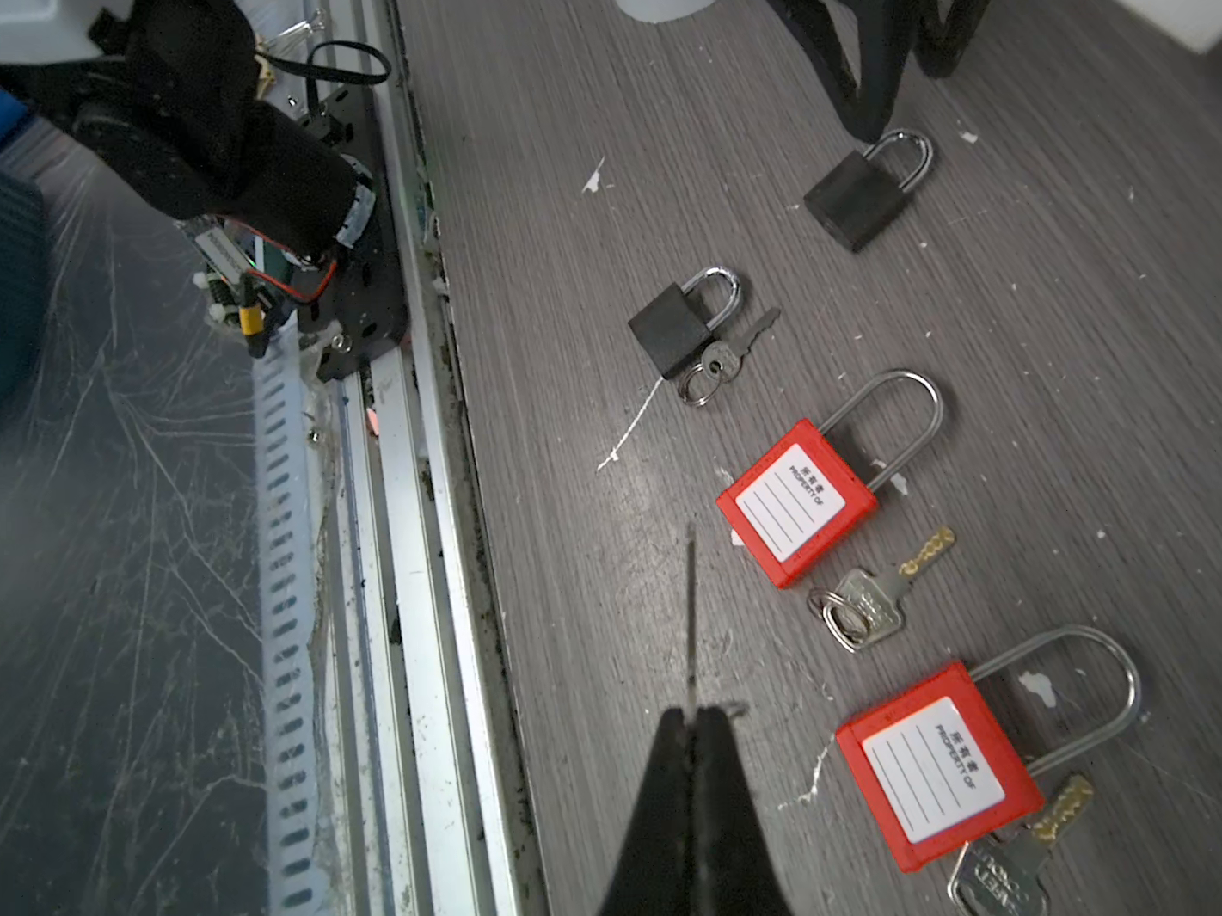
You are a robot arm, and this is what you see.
In the wrist camera image, does the red padlock near column 801, row 498 need to be moved right or left to be at the key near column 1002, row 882?
A. right B. left
A. right
Can you tell me if the dark padlock near column 859, row 197 is narrow enough for a gripper that opens to 2 inches?
A. No B. Yes
B. Yes
Tell me if the dark padlock near column 859, row 197 is up or down from the red padlock near column 801, row 498 in this photo.
A. up B. down
A. up
What camera-frame translation would place the dark padlock near column 859, row 197 exactly where the key near column 1002, row 882 is (left/right, up/down, forward/back)?
A. left: 1.0 inches, down: 8.3 inches, back: 2.5 inches B. right: 1.0 inches, up: 8.3 inches, back: 2.5 inches C. left: 1.0 inches, up: 8.3 inches, back: 2.5 inches D. right: 1.0 inches, down: 8.3 inches, back: 2.5 inches
D. right: 1.0 inches, down: 8.3 inches, back: 2.5 inches
